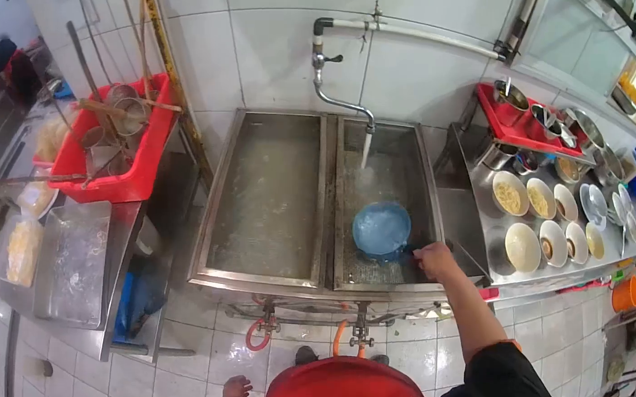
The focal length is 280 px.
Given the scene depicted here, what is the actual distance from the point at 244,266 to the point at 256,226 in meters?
0.114

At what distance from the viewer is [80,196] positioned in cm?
54.5

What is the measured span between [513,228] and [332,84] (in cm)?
70.8

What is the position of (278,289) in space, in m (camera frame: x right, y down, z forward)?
(-0.087, 0.212, 0.619)

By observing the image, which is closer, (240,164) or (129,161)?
(129,161)

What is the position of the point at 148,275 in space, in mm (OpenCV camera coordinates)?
(-623, 298, 872)

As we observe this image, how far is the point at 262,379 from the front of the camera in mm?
1134

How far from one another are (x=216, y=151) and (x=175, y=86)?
0.395m

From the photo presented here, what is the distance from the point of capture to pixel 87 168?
60.7 centimetres

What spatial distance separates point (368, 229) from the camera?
76.2cm

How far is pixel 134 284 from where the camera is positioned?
2.702ft

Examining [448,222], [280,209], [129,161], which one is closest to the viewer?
[129,161]

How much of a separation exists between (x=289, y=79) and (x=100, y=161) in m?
0.623

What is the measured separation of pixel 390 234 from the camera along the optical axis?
0.753 metres

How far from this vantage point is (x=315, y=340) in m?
1.269

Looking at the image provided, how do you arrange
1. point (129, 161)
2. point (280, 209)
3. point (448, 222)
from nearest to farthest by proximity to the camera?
point (129, 161)
point (280, 209)
point (448, 222)

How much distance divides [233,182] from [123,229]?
13.66 inches

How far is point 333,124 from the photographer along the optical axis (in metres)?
0.894

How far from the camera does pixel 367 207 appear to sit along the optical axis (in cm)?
79.3

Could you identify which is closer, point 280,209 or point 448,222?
point 280,209

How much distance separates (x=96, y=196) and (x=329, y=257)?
0.624 metres

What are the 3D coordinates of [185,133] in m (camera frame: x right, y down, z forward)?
(-0.496, -0.244, 0.944)
